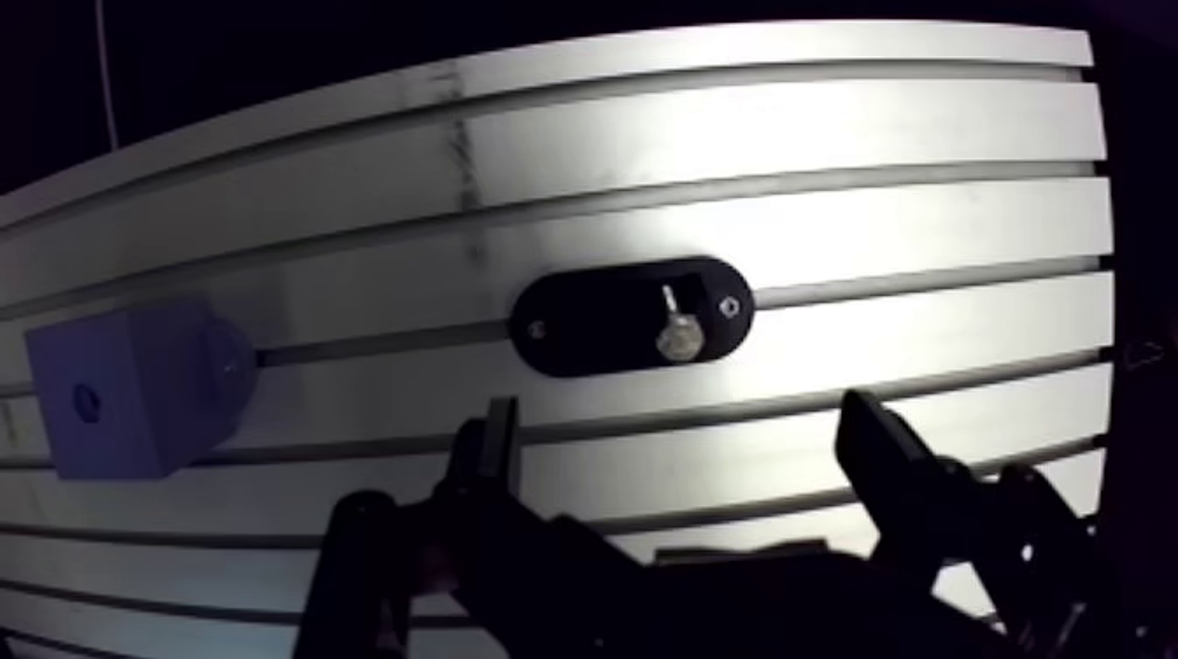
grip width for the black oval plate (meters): 0.044
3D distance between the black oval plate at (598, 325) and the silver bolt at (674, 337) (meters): 0.044
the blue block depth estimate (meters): 0.243
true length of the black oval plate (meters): 0.106
